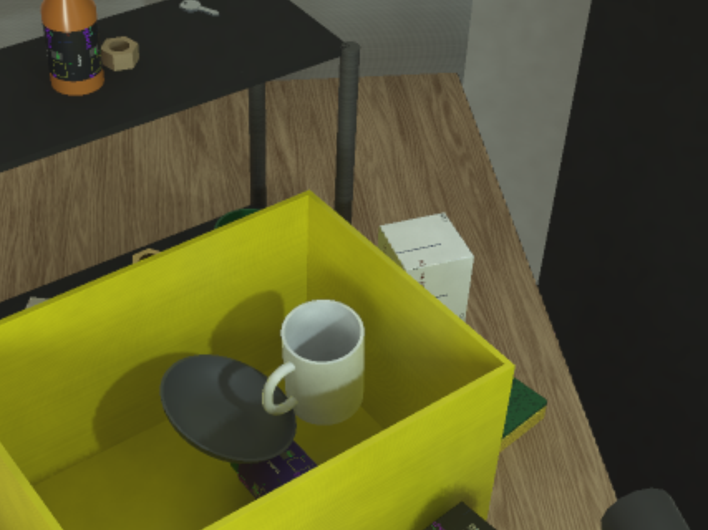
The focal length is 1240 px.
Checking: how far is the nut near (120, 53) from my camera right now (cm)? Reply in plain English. Relative to the camera, the nut near (120, 53) sits at a depth of 119 centimeters.
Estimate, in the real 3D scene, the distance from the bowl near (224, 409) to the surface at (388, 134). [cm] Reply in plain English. The Euclidean distance from the bowl near (224, 409) to the surface at (388, 134) measures 62 centimeters.
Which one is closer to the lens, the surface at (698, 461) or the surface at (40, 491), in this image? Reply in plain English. When the surface at (698, 461) and the surface at (40, 491) are compared by distance to the camera, the closer is the surface at (40, 491).
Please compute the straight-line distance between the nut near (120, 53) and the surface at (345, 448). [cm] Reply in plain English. The distance of the nut near (120, 53) from the surface at (345, 448) is about 45 centimeters.
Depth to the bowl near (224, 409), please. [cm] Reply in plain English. The bowl near (224, 409) sits 119 centimeters from the camera.
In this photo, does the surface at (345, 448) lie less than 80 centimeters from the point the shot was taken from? No.
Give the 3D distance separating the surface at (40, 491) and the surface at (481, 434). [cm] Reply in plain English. The Euclidean distance from the surface at (40, 491) to the surface at (481, 434) measures 44 centimeters.
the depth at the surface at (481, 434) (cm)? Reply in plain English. Judging by eye, the surface at (481, 434) is 109 centimeters from the camera.
